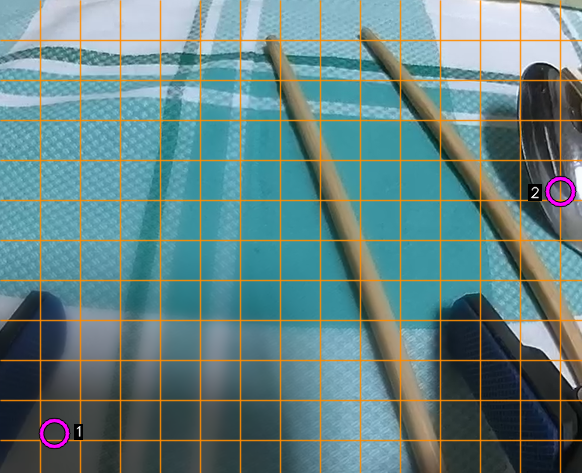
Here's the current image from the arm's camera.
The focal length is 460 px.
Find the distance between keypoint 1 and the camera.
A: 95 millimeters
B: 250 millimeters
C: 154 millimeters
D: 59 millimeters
A
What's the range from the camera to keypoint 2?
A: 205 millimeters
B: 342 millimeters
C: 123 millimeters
C
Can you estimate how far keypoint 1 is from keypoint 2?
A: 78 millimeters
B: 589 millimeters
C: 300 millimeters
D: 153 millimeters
D
